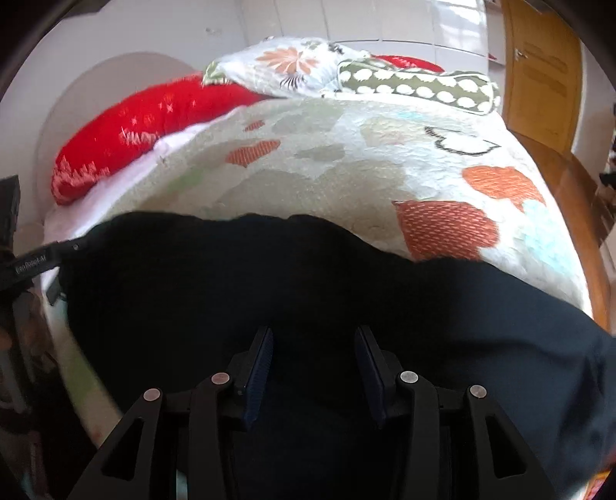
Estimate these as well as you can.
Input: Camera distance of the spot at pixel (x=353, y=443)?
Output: ~9.1 centimeters
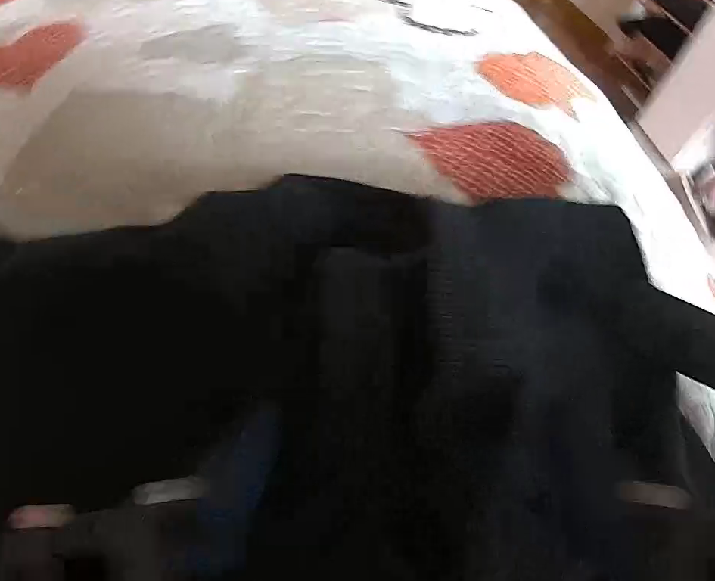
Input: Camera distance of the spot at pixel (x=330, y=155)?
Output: ~20.3 centimeters
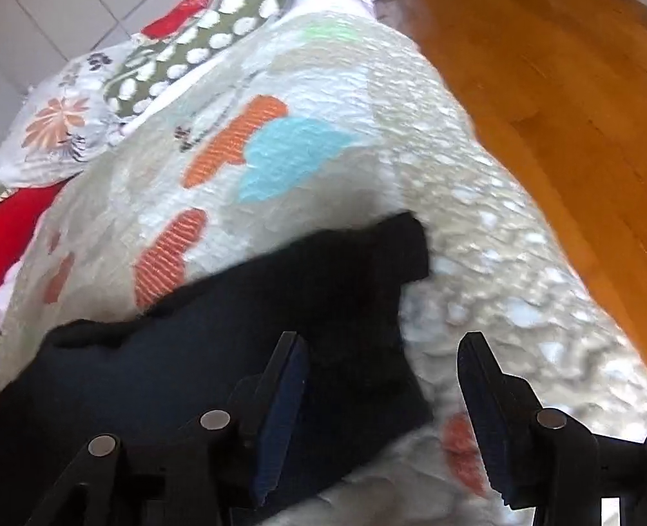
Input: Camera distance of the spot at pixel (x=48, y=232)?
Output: ~63.4 centimeters
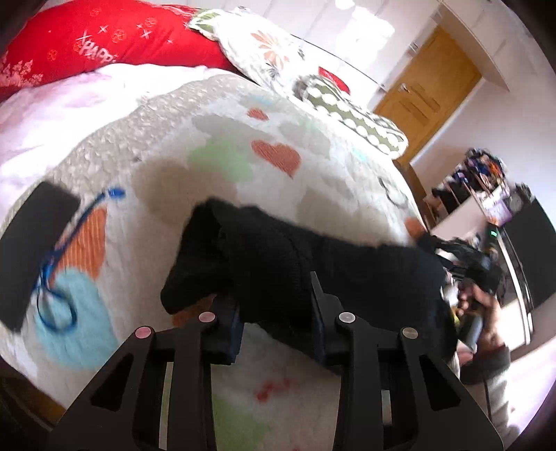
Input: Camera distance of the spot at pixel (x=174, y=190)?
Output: ~22.4 centimeters
